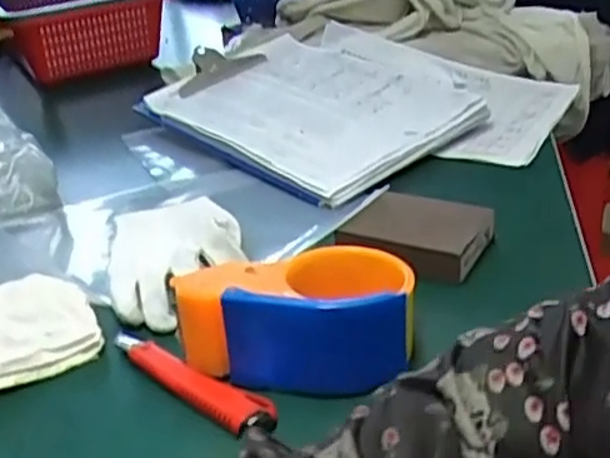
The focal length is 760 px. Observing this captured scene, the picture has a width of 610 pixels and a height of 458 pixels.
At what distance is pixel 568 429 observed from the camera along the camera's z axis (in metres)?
0.265

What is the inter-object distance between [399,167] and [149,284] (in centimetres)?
26.4

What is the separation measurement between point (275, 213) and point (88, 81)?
52.2 cm

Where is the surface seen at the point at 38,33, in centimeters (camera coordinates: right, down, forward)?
(-34.1, -25.0, 97.4)

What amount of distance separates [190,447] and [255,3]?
971mm

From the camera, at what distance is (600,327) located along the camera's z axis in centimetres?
28.2

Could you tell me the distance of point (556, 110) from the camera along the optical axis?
30.45 inches

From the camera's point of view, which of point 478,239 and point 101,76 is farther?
point 101,76

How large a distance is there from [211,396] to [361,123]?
387mm

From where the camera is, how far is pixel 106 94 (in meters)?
1.078

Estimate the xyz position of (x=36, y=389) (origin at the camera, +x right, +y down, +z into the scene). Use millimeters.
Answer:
(-165, 99, 468)

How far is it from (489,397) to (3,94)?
1.198 metres

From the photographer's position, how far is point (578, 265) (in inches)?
33.28

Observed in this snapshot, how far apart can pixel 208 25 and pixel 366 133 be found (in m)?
0.865

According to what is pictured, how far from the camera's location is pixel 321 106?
2.614 feet

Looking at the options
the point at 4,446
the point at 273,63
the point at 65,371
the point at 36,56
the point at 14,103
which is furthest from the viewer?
the point at 14,103

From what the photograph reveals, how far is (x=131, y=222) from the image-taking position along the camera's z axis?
62.6cm

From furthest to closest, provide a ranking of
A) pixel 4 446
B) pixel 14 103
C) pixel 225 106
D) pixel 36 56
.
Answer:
pixel 14 103 → pixel 36 56 → pixel 225 106 → pixel 4 446

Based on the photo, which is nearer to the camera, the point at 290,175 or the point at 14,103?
the point at 290,175

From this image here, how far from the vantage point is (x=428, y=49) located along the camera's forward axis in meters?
0.918

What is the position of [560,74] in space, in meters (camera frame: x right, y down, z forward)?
(0.295, -0.178, 0.881)

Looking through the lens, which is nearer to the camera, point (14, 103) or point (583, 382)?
point (583, 382)

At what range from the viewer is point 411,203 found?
575 mm
